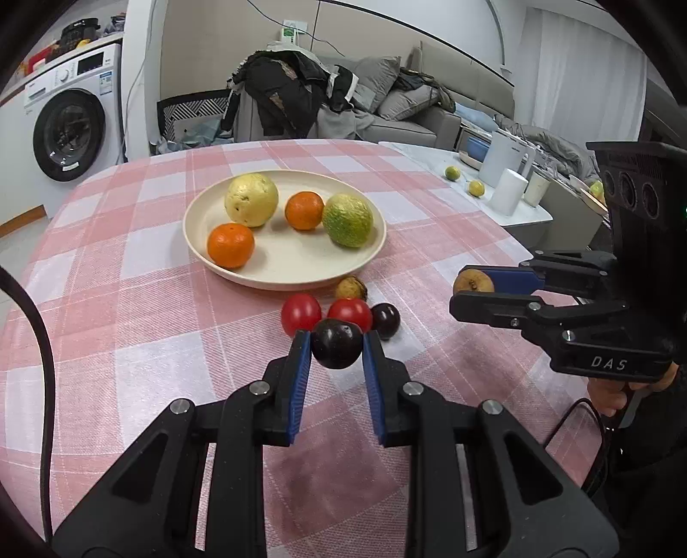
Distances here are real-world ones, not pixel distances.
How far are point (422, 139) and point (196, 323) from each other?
5.569 feet

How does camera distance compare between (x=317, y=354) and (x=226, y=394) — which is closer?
(x=317, y=354)

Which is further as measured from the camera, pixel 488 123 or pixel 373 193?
pixel 488 123

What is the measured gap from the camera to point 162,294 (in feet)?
0.591

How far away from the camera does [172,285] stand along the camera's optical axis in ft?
0.621

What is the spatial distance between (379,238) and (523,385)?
0.634 feet

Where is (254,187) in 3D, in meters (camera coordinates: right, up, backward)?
(-0.074, 0.073, -0.222)

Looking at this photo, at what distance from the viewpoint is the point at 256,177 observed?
0.746ft

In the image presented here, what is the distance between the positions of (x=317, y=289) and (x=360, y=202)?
8.7cm

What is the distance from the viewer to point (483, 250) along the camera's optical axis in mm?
310

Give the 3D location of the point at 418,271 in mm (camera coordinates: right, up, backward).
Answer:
(82, -3, -255)

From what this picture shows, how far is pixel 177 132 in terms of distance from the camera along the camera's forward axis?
137.3cm

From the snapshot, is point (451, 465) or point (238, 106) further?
point (238, 106)

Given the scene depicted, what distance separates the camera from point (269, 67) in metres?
0.867

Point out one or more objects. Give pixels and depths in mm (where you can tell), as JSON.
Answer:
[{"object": "plate", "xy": [202, 253]}, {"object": "small brown fruit", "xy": [350, 289], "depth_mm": 189}]

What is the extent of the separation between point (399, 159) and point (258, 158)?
11.83 inches

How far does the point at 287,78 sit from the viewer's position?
892 mm

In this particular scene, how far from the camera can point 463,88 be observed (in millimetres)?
2003
